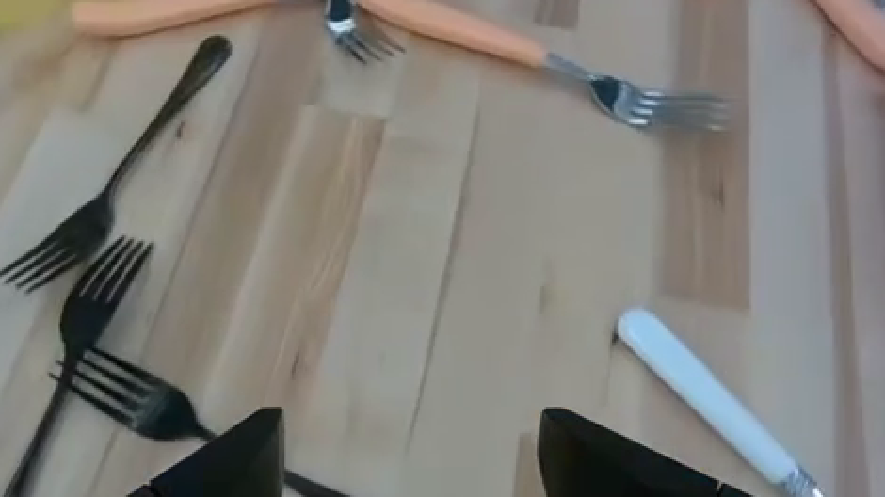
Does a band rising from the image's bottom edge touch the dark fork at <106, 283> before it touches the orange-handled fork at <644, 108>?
yes
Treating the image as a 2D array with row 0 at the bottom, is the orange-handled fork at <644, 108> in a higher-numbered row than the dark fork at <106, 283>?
yes
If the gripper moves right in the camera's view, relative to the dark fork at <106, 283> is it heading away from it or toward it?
away from it
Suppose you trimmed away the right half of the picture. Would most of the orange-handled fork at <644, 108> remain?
no
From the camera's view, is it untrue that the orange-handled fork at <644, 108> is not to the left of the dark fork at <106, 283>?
no
